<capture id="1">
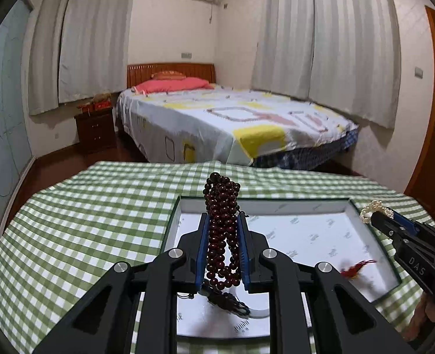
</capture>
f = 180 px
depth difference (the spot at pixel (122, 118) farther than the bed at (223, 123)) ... 118.3 centimetres
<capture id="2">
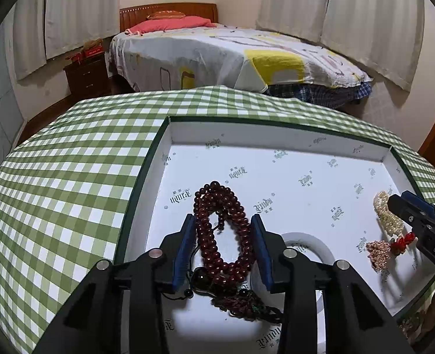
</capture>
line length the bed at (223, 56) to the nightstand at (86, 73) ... 177.3 centimetres
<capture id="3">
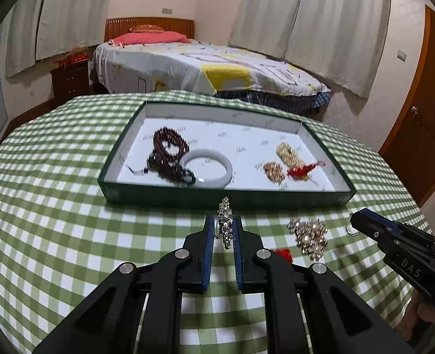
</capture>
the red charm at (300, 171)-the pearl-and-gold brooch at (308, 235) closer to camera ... The pearl-and-gold brooch
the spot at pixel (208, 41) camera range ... 207.7 centimetres
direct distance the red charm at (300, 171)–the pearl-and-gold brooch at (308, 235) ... 10.7 centimetres
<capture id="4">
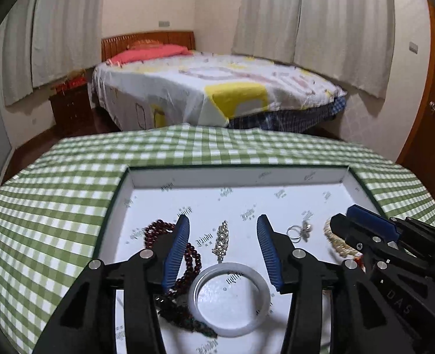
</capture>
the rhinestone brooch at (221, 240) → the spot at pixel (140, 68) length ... 95.7 centimetres
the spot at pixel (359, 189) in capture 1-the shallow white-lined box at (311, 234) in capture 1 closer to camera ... The shallow white-lined box at (311, 234) in capture 1
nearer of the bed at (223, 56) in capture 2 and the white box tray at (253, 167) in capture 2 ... The white box tray
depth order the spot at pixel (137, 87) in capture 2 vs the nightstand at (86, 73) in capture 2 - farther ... The nightstand at (86, 73) in capture 2
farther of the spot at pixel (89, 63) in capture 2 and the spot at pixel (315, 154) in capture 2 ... The spot at pixel (89, 63) in capture 2
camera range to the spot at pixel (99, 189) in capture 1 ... 34.3 centimetres
